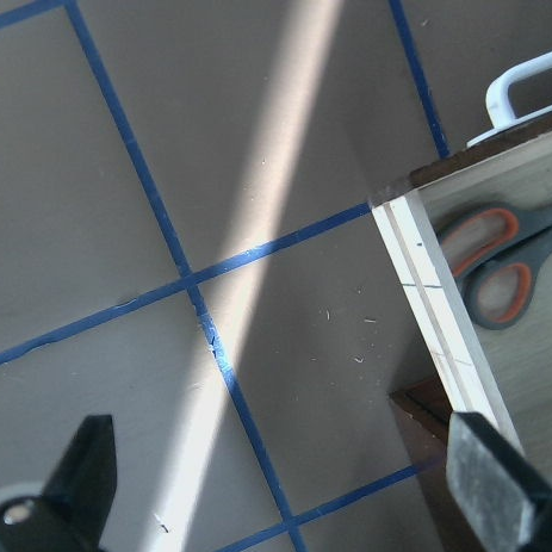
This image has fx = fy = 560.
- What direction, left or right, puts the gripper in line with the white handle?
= right
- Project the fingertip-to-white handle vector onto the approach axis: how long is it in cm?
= 19.7
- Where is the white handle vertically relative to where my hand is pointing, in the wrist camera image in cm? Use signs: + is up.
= 10.7
